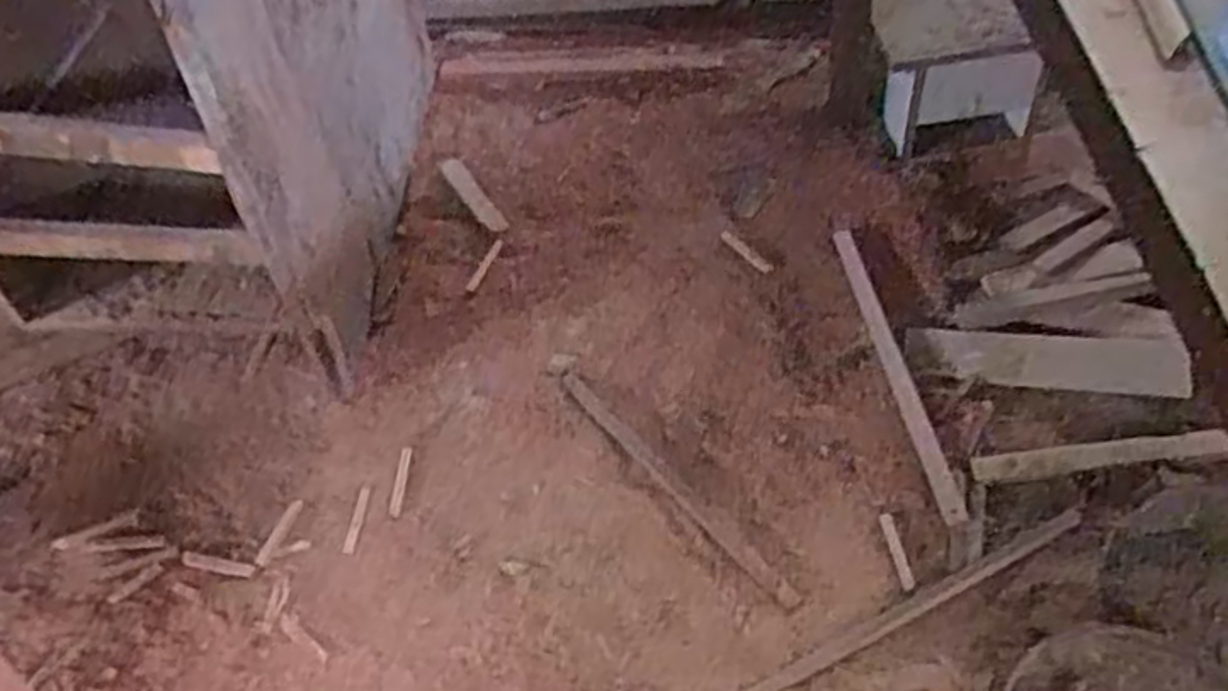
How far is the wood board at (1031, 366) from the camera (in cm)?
146.6
